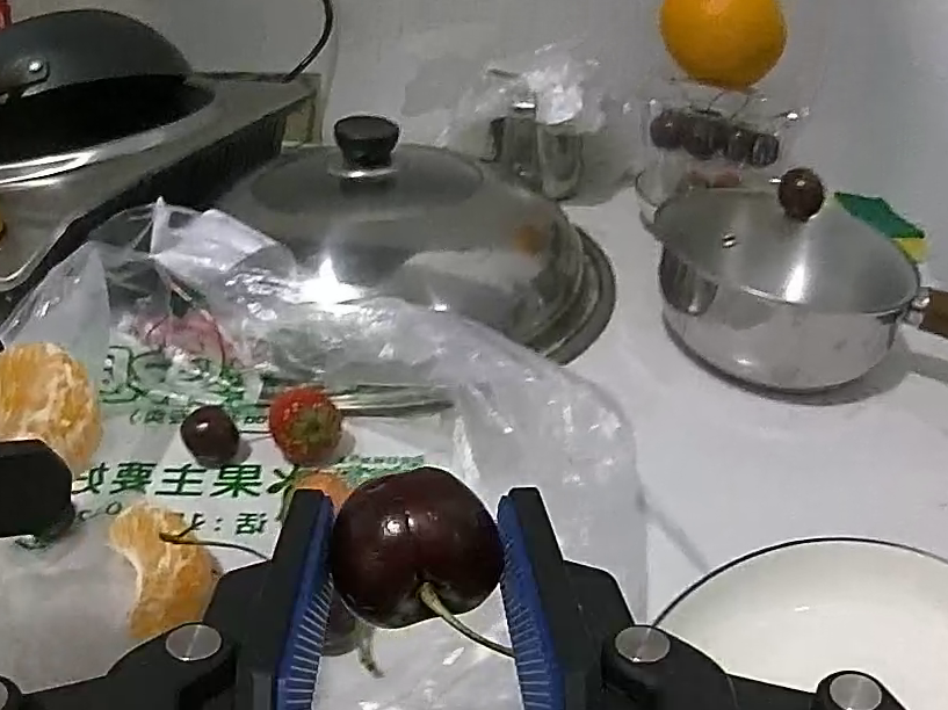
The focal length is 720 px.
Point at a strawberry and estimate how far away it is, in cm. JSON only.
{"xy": [305, 421], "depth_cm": 30.9}
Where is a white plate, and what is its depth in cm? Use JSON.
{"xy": [889, 607], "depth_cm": 21.1}
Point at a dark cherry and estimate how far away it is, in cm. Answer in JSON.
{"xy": [419, 545], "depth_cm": 10.7}
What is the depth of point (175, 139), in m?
0.499
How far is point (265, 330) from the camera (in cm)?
33.5
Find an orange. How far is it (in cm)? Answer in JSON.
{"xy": [723, 23], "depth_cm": 42.5}
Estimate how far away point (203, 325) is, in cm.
34.4
